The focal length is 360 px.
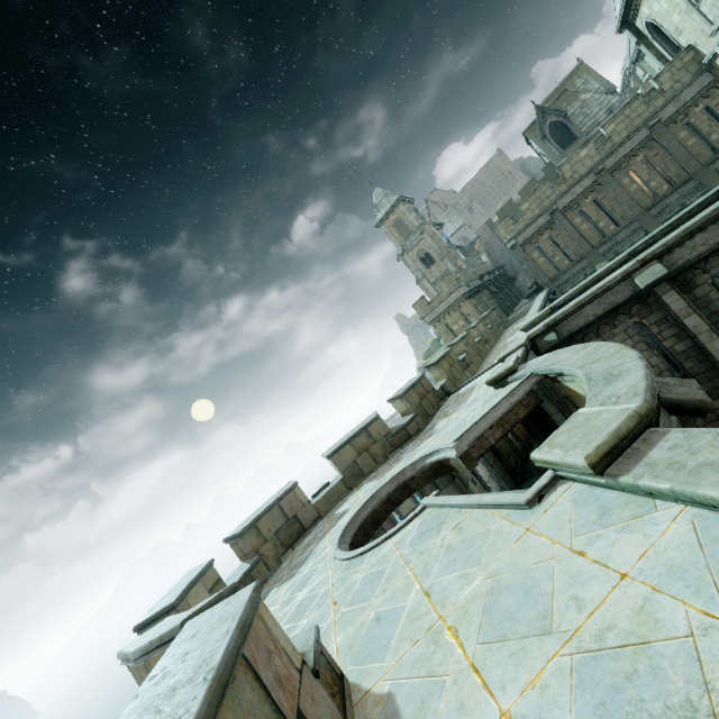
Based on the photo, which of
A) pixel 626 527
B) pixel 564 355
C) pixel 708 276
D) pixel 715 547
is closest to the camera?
pixel 715 547

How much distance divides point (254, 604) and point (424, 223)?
53980 millimetres

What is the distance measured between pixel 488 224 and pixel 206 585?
48.7 meters

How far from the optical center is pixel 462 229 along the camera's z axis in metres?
75.5

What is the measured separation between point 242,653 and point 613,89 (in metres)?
55.8

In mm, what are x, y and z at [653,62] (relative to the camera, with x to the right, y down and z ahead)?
(19587, -19812, 23969)

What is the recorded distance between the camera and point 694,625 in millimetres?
1991

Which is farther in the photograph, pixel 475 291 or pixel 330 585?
pixel 475 291

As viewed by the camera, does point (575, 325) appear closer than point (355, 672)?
No

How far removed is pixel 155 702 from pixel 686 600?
10.1ft

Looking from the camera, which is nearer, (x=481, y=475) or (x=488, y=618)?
(x=488, y=618)

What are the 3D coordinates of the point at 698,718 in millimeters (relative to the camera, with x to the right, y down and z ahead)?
(1569, 1662, 1665)

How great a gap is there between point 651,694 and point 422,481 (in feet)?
24.8

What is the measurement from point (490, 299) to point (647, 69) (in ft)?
60.8

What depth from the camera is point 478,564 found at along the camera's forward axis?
3.81 metres

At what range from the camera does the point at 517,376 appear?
934cm

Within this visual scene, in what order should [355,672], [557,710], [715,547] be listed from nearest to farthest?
1. [557,710]
2. [715,547]
3. [355,672]

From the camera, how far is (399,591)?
443 centimetres

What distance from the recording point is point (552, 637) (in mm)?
2512

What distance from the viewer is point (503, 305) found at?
34469 mm

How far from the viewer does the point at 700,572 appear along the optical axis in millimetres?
2209

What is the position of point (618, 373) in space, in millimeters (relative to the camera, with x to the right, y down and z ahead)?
(3723, 202, 5168)

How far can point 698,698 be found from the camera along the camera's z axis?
1725 mm
